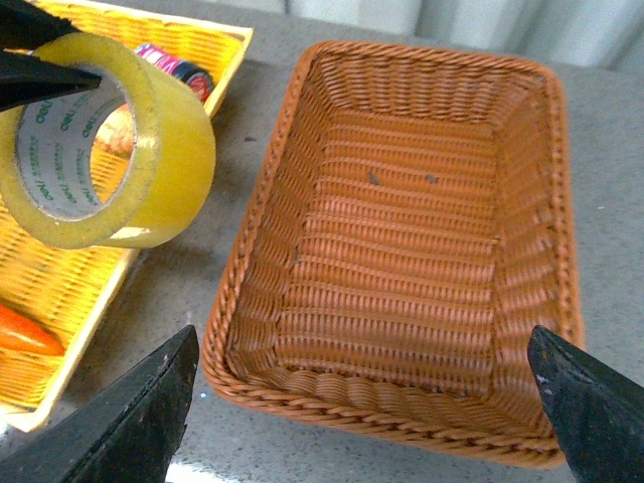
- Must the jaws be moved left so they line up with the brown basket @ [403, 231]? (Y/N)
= N
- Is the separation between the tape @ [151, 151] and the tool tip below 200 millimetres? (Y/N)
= Y
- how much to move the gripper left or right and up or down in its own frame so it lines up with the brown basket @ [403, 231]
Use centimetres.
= 6 to the right, then 10 down
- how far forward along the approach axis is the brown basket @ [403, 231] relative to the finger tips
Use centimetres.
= 24
